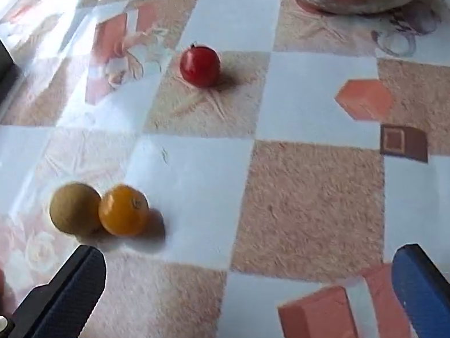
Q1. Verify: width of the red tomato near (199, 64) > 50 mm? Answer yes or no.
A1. no

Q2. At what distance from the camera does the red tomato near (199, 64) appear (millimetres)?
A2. 186 mm

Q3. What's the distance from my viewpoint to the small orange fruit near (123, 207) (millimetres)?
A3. 142 mm

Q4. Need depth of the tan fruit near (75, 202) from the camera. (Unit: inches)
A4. 5.6 in

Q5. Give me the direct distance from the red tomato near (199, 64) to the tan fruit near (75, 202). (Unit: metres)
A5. 0.096 m

